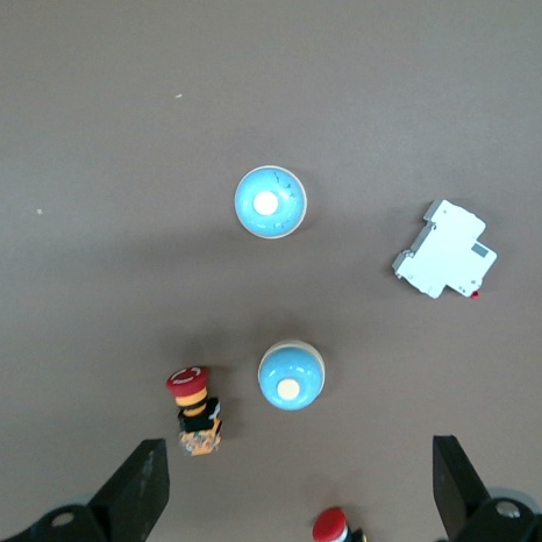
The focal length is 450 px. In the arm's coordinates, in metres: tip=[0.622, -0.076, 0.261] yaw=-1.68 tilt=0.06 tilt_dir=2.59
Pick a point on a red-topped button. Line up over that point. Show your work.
Red-topped button: at (185, 383)
Where the gripper would land: (322, 296)
Gap right in the picture ≈ -0.125 m
Gap up in the picture ≈ -0.073 m
Picture right, in the arm's axes = (cos(yaw), sin(yaw)) = (cos(-1.68), sin(-1.68)) = (-0.109, -0.994)
Picture up, in the arm's axes = (-sin(yaw), cos(yaw)) = (0.994, -0.109)
Move = gap right × picture right + gap up × picture up = -0.125 × (-0.109, -0.994) + (-0.073) × (0.994, -0.109) = (-0.059, 0.132) m
Target = tip + move = (0.622, -0.076) + (-0.059, 0.132) = (0.563, 0.056) m
Length of the move = √((-0.059)² + 0.132²) = 0.145 m
Lined up before moving (within 0.02 m)? 0.145 ≥ 0.02, so no
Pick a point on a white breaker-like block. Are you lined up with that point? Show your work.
White breaker-like block: at (444, 256)
Where the gripper would land: (322, 296)
Gap right in the picture ≈ 0.106 m
Gap up in the picture ≈ 0.041 m
Picture right, in the arm's axes = (cos(yaw), sin(yaw)) = (cos(-1.68), sin(-1.68)) = (-0.109, -0.994)
Picture up, in the arm's axes = (-sin(yaw), cos(yaw)) = (0.994, -0.109)
Move = gap right × picture right + gap up × picture up = 0.106 × (-0.109, -0.994) + 0.041 × (0.994, -0.109) = (0.029, -0.110) m
Target = tip + move = (0.622, -0.076) + (0.029, -0.110) = (0.651, -0.186) m
Length of the move = √(0.029² + (-0.110)²) = 0.114 m
Lined up (within 0.02 m)? 0.114 ≥ 0.02, so no
